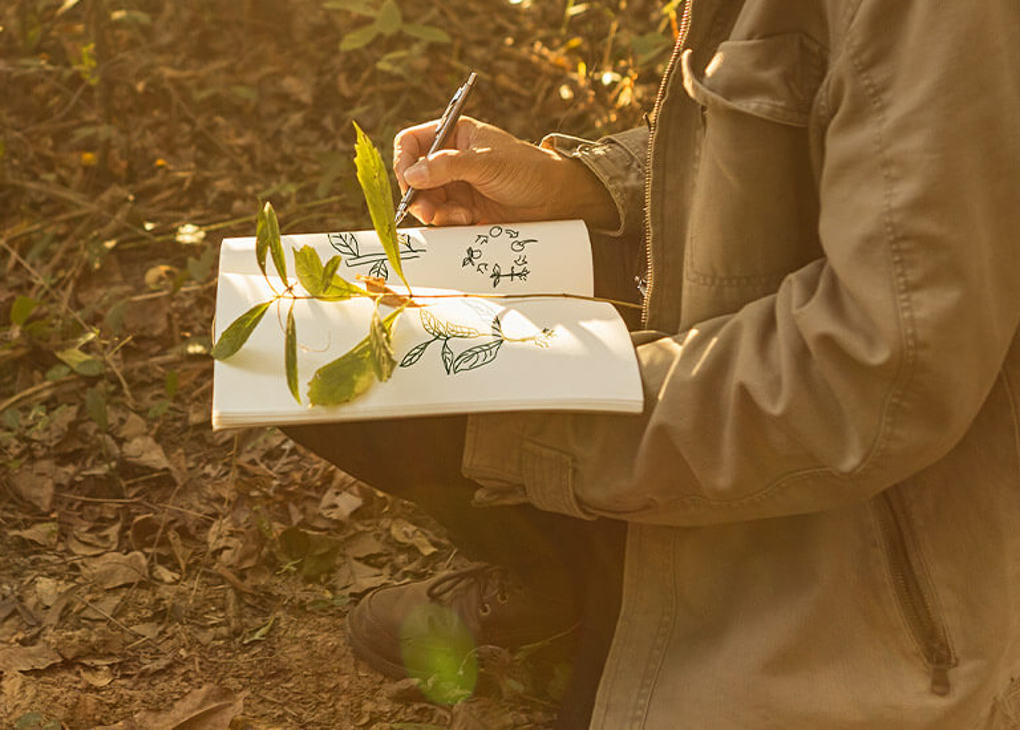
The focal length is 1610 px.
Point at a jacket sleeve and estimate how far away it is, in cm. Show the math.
Location: (612, 171)
Endpoints: (567, 134), (643, 223)
Size in pixels = sqrt((643 - 567)^2 + (223 - 134)^2) = 117 px
Actual size ≈ 9.6 cm
Depth = focal length * actual size / size in pixels = 1610 * 9.6 / 117 = 132.1 cm
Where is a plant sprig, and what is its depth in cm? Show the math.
Location: (335, 287)
Endpoints: (263, 275), (630, 303)
Size in pixels = sqrt((630 - 263)^2 + (303 - 275)^2) = 368 px
Actual size ≈ 24.0 cm
Depth = focal length * actual size / size in pixels = 1610 * 24.0 / 368 = 105.0 cm
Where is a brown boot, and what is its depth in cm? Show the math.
Location: (453, 621)
Endpoints: (349, 640), (575, 603)
Size in pixels = sqrt((575 - 349)^2 + (640 - 603)^2) = 229 px
Actual size ≈ 19.2 cm
Depth = focal length * actual size / size in pixels = 1610 * 19.2 / 229 = 135.0 cm
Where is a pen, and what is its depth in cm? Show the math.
Location: (440, 136)
Endpoints: (396, 223), (473, 72)
Size in pixels = sqrt((473 - 396)^2 + (223 - 72)^2) = 169 px
Actual size ≈ 13.8 cm
Depth = focal length * actual size / size in pixels = 1610 * 13.8 / 169 = 131.5 cm
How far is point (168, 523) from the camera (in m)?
1.511
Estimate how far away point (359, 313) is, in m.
1.130
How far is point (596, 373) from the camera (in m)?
1.057
